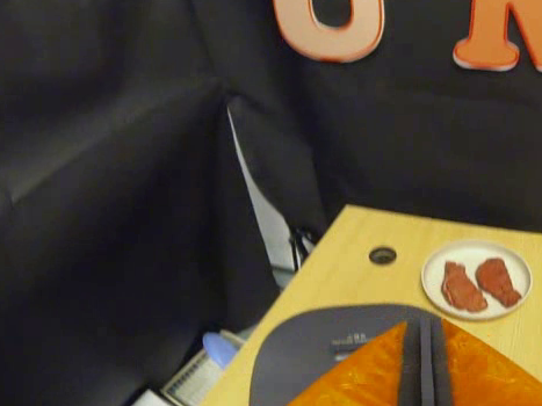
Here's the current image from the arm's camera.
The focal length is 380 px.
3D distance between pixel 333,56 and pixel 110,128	52 cm
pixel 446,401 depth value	8 cm
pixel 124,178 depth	83 cm
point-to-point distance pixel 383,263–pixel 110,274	64 cm
